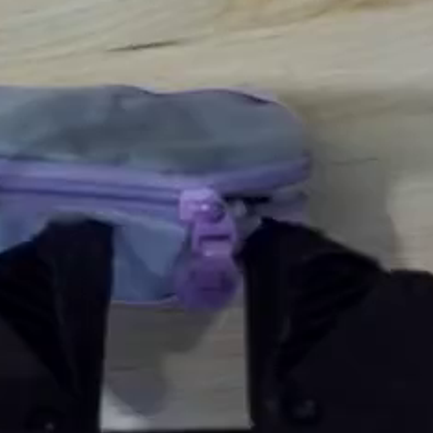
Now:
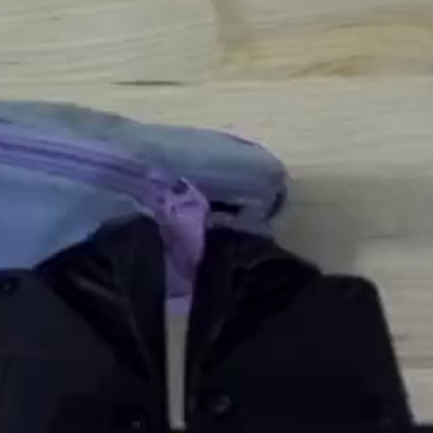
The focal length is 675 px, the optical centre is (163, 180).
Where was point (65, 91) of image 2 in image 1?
[53, 66]
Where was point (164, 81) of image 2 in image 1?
[163, 42]
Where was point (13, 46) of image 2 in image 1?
out of view
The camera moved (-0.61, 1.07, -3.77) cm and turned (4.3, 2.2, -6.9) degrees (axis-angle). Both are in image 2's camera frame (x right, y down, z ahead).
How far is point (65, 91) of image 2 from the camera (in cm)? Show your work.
Same point in image 1: (53, 66)
Lens distortion: small
Without the rotation = (53, 66) rotated by (-4.3, -2.2, 6.9) degrees = (39, 103)
Parallax in x = 39 - 65 = -26 px
Pixels from centre = 39 - 163 = -124 px
Depth = (focal length × move right - pixels from centre × move ahead) / parallax = (675 × (-0.61) - (-124) × (-3.77)) / (-26) = (-411.75 - 467.48) / (-26) = -879.23 / (-26) = 33.8 cm
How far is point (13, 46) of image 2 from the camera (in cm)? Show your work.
Same point in image 1: out of view, so can't triangulate
Depth by eye ≈ 33.7 cm
